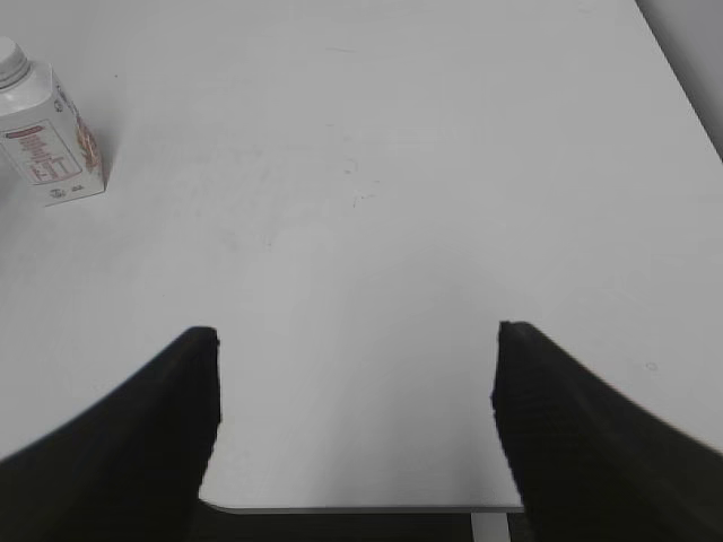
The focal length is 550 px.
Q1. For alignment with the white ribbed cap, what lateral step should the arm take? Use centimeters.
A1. 22.1 centimetres left

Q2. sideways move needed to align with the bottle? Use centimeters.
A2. 21.4 centimetres left

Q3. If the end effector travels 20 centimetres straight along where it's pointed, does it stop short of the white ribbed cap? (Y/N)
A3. Y

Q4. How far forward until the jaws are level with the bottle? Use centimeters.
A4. 29.8 centimetres

